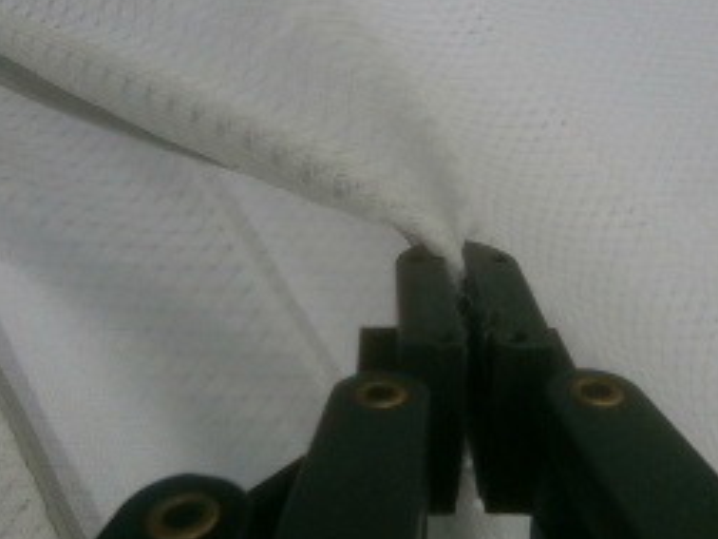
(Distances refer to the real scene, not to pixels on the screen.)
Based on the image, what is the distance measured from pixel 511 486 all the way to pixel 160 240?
0.14 meters

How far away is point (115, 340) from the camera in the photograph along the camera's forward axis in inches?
7.08

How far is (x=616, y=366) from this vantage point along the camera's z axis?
210 mm

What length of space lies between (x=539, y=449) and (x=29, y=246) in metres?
0.16

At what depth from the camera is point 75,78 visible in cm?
18.5

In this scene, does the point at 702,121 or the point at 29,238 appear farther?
the point at 702,121

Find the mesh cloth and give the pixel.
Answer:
(260, 95)

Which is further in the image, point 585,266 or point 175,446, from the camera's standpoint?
point 585,266

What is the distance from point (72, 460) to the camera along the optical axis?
0.17 metres

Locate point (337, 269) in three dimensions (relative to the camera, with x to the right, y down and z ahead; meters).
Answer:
(-0.006, 0.000, 0.194)

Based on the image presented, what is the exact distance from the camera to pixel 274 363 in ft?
0.61

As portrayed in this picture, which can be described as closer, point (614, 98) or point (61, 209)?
point (61, 209)

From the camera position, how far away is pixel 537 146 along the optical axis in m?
0.24

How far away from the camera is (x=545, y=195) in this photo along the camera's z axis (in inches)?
9.08

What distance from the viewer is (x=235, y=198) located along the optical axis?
7.77 inches

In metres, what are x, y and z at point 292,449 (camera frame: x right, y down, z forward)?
(-0.019, 0.051, 0.179)

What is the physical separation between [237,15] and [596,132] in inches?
5.79

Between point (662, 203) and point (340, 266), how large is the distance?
0.14 metres
